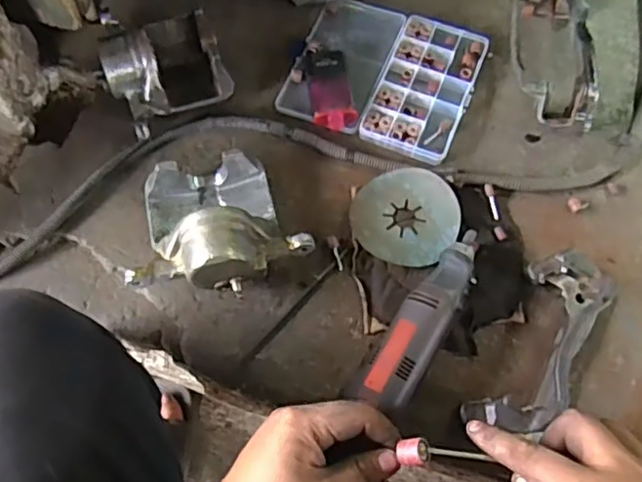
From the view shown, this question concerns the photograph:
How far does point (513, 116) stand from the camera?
2.330ft

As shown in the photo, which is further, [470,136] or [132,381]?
[470,136]

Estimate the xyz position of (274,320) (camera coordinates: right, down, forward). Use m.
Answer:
(-0.045, 0.078, 0.599)

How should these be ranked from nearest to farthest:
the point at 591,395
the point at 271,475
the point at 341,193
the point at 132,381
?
1. the point at 271,475
2. the point at 132,381
3. the point at 591,395
4. the point at 341,193

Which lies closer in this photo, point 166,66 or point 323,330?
point 323,330

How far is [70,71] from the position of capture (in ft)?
2.38

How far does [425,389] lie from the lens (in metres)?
0.56

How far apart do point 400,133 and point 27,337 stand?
0.45 meters

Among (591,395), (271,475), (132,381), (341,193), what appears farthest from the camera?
(341,193)

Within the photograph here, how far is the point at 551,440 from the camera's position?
34.2 cm

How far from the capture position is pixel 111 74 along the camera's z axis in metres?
0.64

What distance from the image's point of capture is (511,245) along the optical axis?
2.107ft

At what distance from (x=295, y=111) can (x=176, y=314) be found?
26.6 centimetres

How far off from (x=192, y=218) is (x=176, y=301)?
9.6 centimetres

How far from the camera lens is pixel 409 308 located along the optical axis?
56.8cm

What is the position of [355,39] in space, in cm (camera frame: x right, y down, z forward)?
(4.0, -23.3, 73.0)

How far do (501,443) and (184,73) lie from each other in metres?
0.55

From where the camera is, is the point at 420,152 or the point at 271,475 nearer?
the point at 271,475

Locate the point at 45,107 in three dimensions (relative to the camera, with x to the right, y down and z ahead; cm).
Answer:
(-32.3, -15.6, 71.7)

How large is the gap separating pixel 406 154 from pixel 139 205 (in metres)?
0.29

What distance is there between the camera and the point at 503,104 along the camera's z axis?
715 millimetres

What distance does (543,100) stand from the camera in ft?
2.20

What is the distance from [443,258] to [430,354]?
0.10 meters
